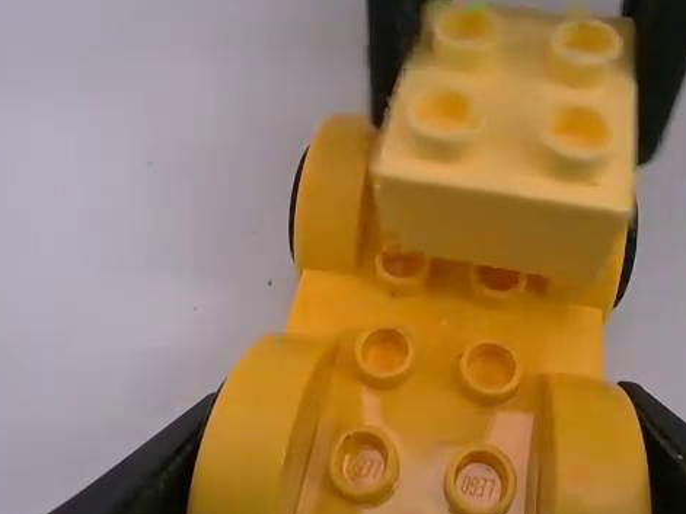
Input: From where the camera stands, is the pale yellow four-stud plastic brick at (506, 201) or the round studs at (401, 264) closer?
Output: pale yellow four-stud plastic brick
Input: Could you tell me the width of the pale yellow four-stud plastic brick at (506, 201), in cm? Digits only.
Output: 3.3
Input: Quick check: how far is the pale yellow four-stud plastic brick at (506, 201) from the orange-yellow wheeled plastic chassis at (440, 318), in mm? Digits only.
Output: 28
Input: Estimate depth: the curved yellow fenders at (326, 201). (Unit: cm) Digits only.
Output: 9.5
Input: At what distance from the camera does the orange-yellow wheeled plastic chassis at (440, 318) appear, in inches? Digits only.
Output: 3.6
